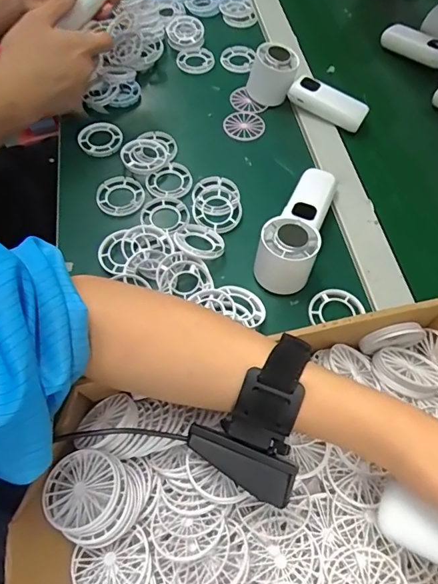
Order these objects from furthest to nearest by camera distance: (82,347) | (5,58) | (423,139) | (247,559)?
(423,139) > (5,58) > (247,559) > (82,347)

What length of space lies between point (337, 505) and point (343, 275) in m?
0.217

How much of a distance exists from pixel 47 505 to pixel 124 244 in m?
0.242

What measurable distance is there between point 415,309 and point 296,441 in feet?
0.442

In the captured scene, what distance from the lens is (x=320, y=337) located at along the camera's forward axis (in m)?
0.349

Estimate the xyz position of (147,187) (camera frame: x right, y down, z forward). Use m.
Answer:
(-0.081, -0.117, 0.507)

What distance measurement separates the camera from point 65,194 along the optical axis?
1.899 feet

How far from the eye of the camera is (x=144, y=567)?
0.975 ft

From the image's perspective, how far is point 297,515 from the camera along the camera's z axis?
31.5cm

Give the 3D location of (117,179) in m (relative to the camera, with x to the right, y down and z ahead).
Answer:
(-0.114, -0.127, 0.506)

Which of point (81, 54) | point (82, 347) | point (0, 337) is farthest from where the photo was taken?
point (81, 54)

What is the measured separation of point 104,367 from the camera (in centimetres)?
28.2

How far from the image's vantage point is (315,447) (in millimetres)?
327

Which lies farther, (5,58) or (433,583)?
(5,58)

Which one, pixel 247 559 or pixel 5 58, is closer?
pixel 247 559

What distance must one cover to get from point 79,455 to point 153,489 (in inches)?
2.33

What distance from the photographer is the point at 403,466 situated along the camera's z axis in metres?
0.240

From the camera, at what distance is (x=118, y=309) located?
28.1cm

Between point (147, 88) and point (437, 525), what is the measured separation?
57.9 cm

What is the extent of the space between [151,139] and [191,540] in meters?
0.423

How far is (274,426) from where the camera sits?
0.267 m

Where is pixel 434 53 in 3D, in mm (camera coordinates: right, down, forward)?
(294, -325, 621)

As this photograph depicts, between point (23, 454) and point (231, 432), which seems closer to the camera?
point (23, 454)
